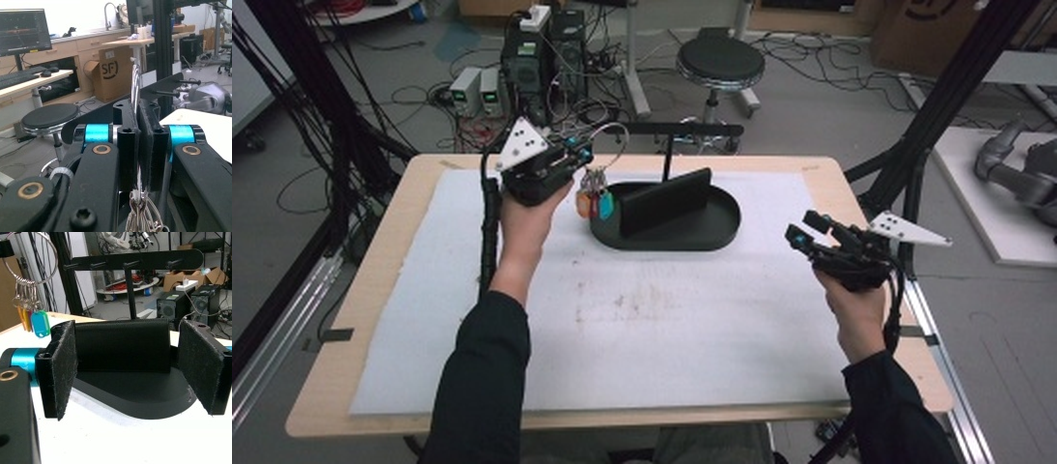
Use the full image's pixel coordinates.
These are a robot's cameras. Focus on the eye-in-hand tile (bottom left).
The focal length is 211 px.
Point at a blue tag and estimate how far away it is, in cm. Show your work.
Position in the image: (40, 323)
Edge pixels: (37, 311), (43, 336)
Size in pixels = √((43 - 37)² + (336 - 311)²) = 26 px
Actual size ≈ 4.7 cm
Distance from the camera = focal length · actual size / size in pixels = 211 · 4.7 / 26 = 38.1 cm
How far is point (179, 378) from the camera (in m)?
0.34
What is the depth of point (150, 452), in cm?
24.2
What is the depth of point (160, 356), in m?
0.35
